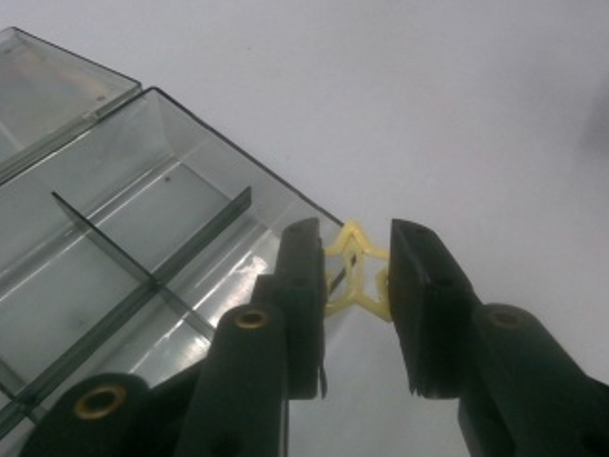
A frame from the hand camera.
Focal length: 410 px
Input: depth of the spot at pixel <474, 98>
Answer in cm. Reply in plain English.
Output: 28.7 cm from the camera.
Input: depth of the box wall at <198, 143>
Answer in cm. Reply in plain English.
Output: 19.6 cm from the camera.
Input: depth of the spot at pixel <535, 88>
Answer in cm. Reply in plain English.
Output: 30.3 cm from the camera.
